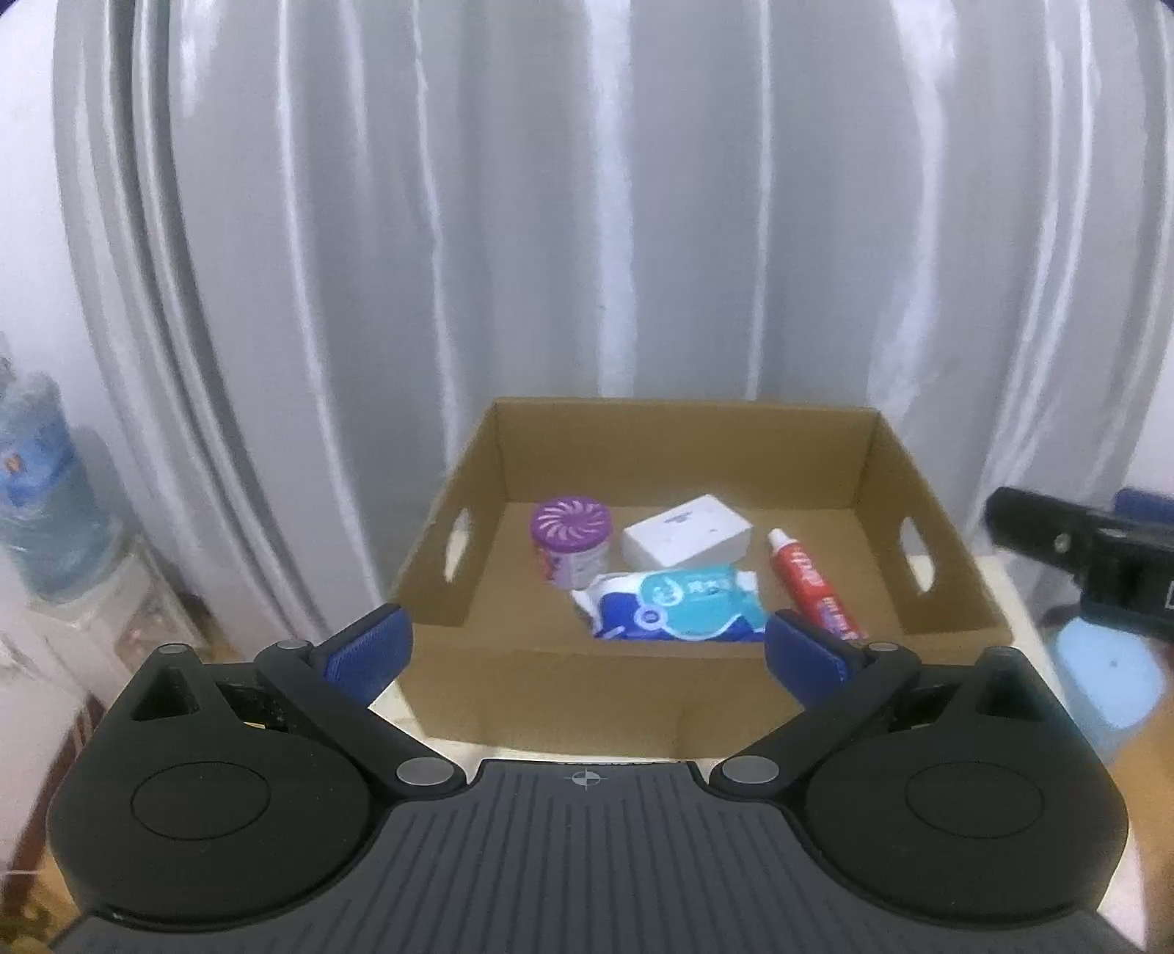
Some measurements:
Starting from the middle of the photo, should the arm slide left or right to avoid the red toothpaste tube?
left

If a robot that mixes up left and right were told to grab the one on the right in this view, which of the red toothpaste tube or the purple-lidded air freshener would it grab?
the purple-lidded air freshener

